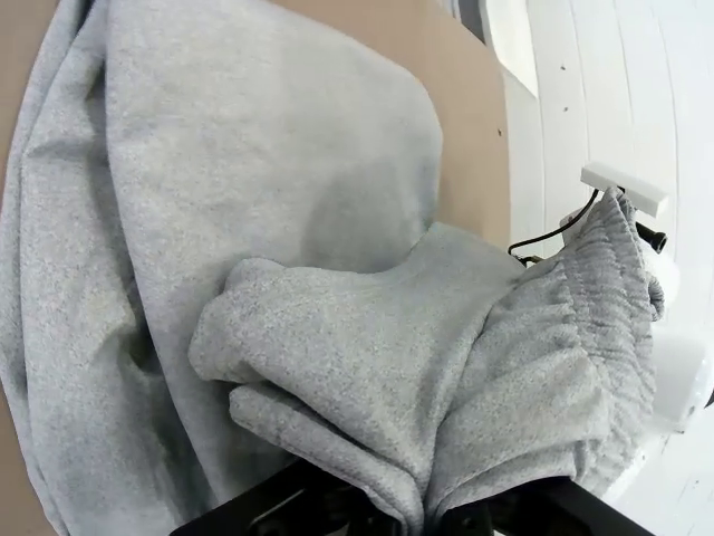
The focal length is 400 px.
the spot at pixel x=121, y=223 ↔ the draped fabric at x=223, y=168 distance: 5.2 cm
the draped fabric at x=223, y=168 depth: 16.7 cm
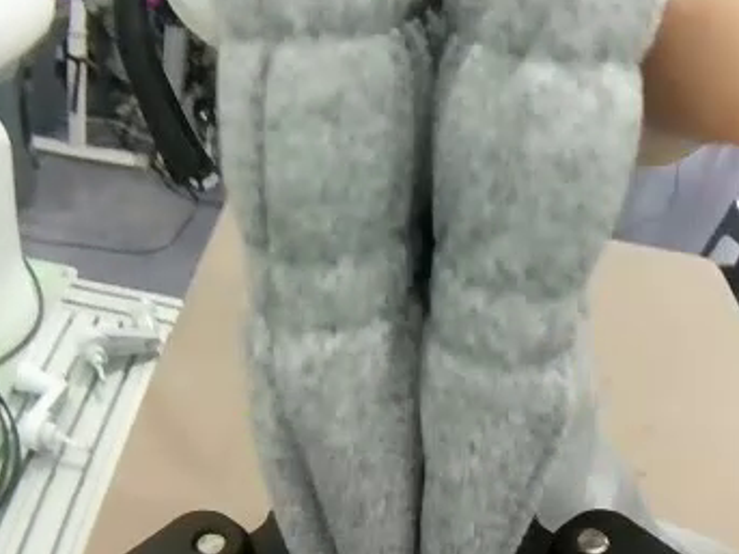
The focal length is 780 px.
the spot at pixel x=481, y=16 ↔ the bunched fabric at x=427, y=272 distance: 2.5 cm
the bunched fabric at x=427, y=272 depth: 7.2 cm
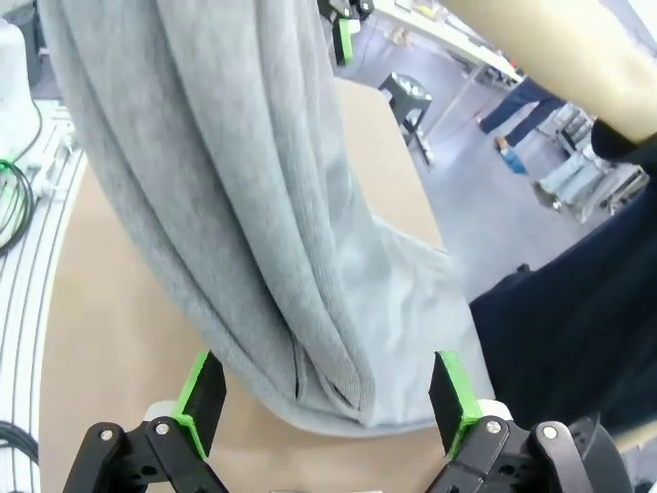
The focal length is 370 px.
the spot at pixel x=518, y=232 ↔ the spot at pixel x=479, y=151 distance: 82.8 cm
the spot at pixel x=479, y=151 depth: 282.3 cm
